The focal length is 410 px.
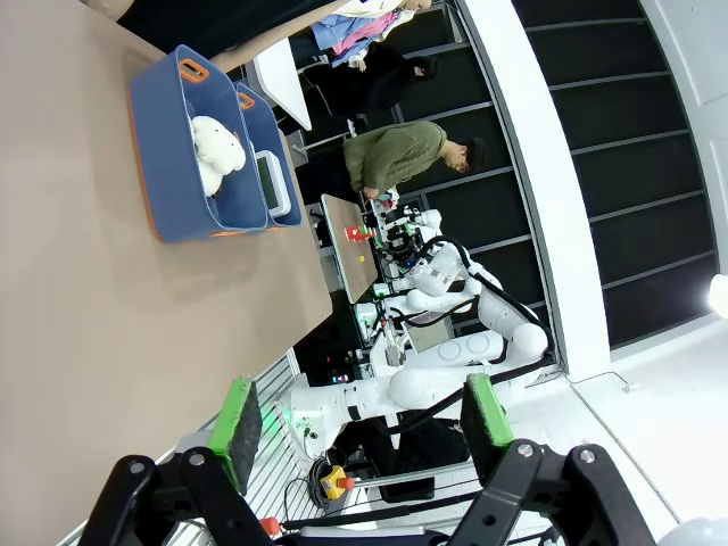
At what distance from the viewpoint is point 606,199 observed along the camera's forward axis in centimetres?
396.5

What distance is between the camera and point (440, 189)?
4.630m

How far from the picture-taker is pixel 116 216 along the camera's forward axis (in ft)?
1.403

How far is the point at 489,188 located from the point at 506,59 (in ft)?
4.900

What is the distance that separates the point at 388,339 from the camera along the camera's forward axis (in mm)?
2648

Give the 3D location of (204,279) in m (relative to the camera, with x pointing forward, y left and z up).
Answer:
(0.597, 0.243, 0.000)

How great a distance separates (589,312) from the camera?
4.167 metres

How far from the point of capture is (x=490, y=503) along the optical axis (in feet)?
0.285

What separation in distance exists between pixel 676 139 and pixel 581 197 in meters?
1.556

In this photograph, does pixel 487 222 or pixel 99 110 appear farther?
pixel 487 222

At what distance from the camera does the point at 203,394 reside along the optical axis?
1.689 ft

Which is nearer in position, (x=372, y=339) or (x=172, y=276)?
(x=172, y=276)

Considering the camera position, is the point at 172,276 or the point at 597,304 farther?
the point at 597,304

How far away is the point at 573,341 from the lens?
4257 mm

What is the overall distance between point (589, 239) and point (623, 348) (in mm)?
1431

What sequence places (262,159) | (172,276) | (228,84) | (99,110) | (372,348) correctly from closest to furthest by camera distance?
(99,110) → (172,276) → (228,84) → (262,159) → (372,348)

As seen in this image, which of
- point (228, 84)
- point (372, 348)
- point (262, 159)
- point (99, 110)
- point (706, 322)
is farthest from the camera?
point (706, 322)

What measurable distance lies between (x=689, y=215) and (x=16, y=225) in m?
5.537

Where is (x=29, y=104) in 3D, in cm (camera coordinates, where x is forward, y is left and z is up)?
(29.6, 34.7, 18.1)

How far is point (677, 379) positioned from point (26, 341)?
15.254 feet

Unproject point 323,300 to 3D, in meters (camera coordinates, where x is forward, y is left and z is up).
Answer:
(1.191, 0.116, -0.063)

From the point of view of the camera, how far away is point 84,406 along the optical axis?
31.6cm

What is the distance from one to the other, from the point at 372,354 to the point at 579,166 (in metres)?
3.333
